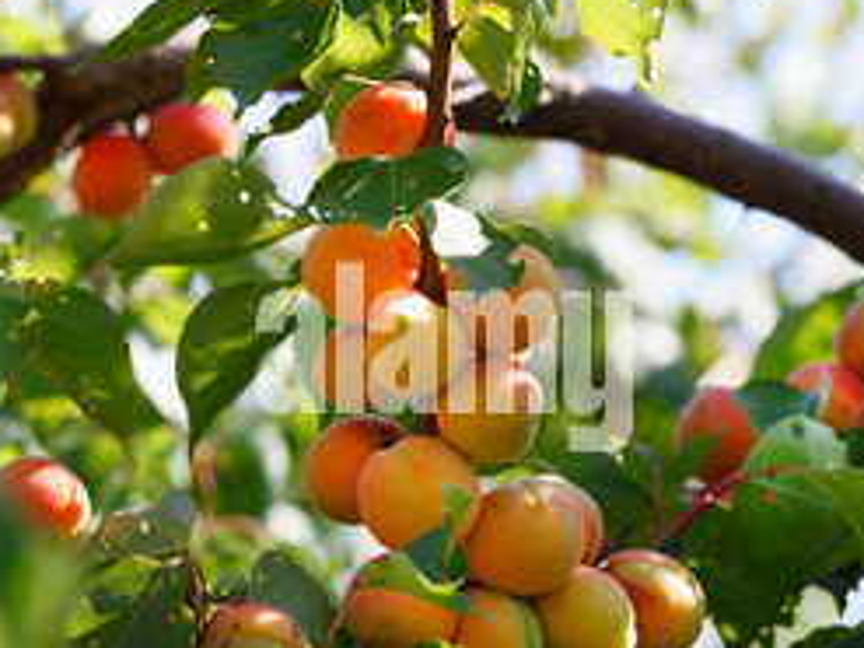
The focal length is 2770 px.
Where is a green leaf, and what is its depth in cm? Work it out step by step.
Pixel: (204, 218)
Edge pixels: (117, 243), (274, 197)
Span in the image = √((274 - 117)² + (243 - 197)²) = 164 px
True span ≈ 5.8 cm
Distance from the camera = focal length × true span / span in the image = 2770 × 5.8 / 164 = 98.0 cm
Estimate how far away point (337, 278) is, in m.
0.934
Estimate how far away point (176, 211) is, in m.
0.971
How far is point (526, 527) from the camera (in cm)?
90.6
